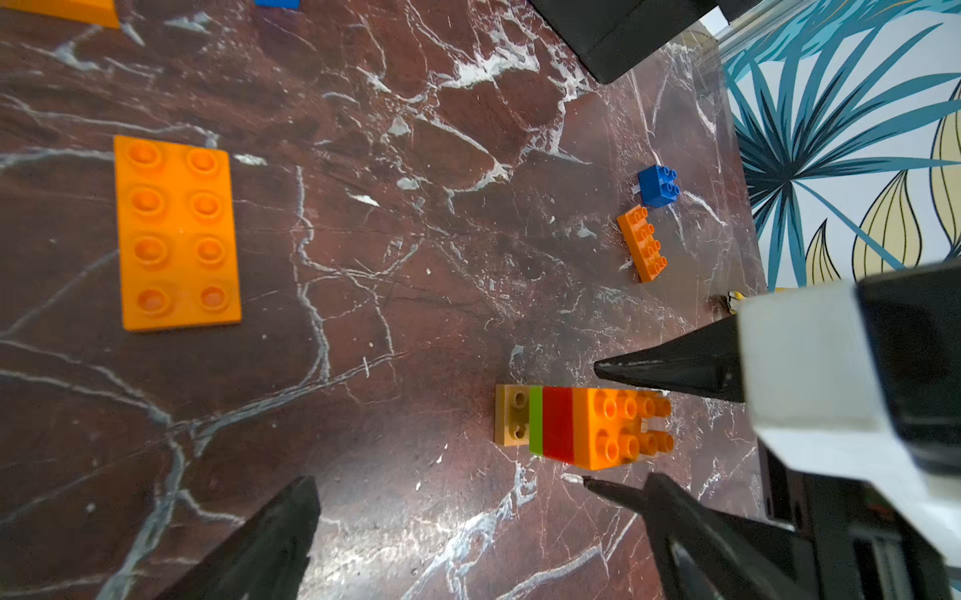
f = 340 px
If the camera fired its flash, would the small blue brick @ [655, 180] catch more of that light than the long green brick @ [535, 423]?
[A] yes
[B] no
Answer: [B] no
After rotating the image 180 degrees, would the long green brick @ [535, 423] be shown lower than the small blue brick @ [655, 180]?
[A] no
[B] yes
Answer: [A] no
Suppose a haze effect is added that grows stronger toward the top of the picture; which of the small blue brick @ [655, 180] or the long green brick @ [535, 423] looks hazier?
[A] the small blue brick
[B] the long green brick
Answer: [A] the small blue brick
